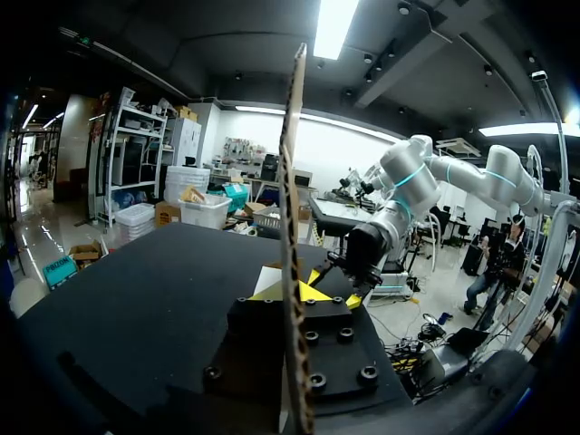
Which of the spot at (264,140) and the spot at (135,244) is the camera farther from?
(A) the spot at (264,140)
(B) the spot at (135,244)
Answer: A
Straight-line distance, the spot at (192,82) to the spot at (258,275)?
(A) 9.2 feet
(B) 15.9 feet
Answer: B
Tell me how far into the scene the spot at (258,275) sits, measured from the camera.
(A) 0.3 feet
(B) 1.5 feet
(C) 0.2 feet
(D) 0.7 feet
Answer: B
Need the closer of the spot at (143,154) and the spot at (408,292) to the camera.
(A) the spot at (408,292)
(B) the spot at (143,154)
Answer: A
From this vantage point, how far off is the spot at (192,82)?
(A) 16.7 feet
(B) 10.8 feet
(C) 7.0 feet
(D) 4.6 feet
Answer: B
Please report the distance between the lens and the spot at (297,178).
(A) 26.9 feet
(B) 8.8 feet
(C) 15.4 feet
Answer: C
